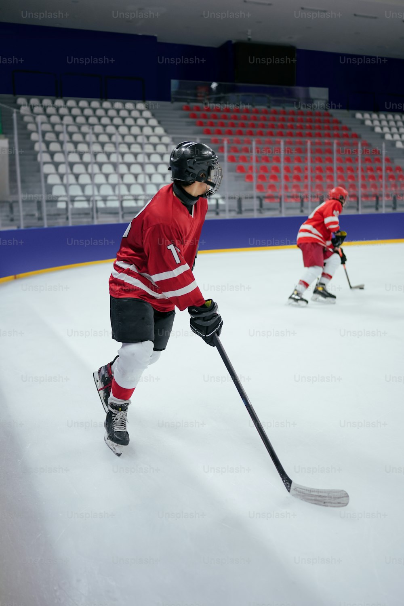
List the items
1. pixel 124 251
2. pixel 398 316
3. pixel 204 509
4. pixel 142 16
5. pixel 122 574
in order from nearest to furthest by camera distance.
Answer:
pixel 122 574
pixel 204 509
pixel 124 251
pixel 398 316
pixel 142 16

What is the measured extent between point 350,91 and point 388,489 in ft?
60.5

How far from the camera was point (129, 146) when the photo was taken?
10.4m

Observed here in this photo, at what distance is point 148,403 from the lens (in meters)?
2.71

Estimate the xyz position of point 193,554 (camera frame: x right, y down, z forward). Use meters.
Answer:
(-0.03, 0.74, 1.53)

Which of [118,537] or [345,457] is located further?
[345,457]

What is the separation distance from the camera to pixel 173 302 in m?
1.96

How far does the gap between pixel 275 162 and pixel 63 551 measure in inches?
413

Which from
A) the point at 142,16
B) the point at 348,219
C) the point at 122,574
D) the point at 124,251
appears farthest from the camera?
the point at 142,16

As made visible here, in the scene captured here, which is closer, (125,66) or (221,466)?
(221,466)

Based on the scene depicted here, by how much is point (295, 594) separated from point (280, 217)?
9665 millimetres

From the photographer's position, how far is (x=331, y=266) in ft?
17.6

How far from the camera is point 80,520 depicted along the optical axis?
171 centimetres

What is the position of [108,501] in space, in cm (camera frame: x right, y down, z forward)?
(-33, 69, 182)

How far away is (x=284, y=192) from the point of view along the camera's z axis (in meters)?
10.9

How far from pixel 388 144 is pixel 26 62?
10.0 meters

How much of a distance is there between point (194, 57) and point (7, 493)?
16.2 meters

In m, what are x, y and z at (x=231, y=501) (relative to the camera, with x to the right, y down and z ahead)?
(0.10, 0.69, 1.80)

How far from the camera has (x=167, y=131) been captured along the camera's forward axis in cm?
1274

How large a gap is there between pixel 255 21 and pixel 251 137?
15.8ft

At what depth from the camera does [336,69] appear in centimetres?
1753

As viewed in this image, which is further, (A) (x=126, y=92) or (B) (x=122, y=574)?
(A) (x=126, y=92)

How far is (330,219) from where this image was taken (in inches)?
200
